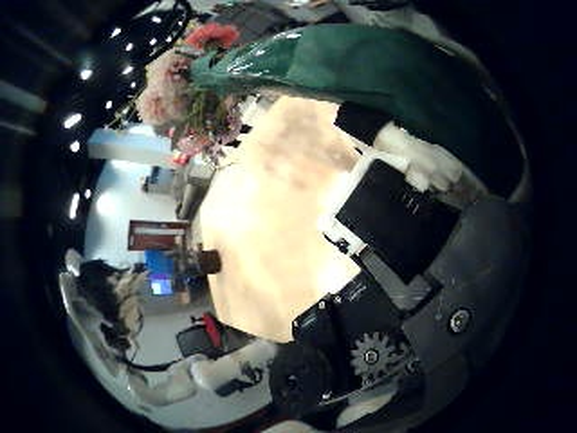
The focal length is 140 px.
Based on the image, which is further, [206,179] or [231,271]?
[206,179]

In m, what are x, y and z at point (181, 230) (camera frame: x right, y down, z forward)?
(-3.369, 0.552, 3.793)

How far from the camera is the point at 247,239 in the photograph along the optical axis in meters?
0.444

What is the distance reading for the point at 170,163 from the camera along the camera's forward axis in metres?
2.756

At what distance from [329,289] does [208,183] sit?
3.404 meters

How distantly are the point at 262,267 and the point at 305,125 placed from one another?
418mm

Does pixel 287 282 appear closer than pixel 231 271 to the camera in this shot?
Yes

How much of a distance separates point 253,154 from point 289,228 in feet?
1.018

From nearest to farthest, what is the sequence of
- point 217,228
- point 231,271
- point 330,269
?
1. point 330,269
2. point 231,271
3. point 217,228

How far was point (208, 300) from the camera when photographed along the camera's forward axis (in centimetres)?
217.6

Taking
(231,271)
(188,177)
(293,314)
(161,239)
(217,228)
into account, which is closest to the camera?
(293,314)

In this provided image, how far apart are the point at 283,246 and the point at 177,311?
2925 millimetres

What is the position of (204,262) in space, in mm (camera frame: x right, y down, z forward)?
(-350, 218, 530)

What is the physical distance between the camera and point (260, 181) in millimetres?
420

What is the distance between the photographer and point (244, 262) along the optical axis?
451 millimetres

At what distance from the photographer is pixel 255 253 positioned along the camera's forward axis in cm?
41.2

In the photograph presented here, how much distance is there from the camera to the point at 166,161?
8.759 ft

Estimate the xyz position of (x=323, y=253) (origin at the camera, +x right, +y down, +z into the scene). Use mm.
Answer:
(82, 82, 264)

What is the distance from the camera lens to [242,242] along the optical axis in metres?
0.465

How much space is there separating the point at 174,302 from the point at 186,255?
2.539 metres

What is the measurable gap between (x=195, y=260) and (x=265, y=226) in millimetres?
387

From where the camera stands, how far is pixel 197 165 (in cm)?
244.3
